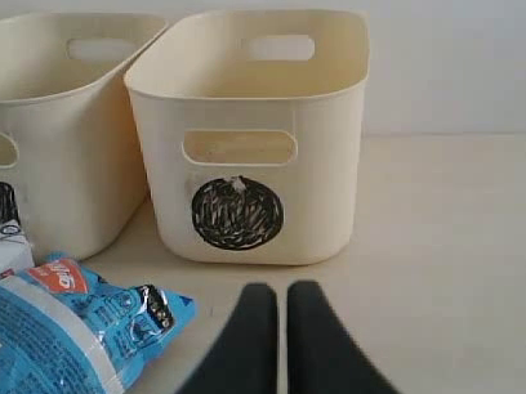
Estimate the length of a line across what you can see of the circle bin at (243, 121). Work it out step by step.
Real size ≈ 15.7 cm
Edge pixels: (139, 137), (360, 137)
Size in the image = 360 - 139 = 221 px
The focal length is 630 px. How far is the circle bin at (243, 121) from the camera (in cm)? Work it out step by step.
Distance from the camera = focal length * real size / size in the image = 630 * 15.7 / 221 = 44.8 cm
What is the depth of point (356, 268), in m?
0.484
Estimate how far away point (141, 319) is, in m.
0.372
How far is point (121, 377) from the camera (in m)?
0.352
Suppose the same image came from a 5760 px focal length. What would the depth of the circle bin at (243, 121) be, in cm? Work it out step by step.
Distance from the camera = focal length * real size / size in the image = 5760 * 15.7 / 221 = 409.2 cm
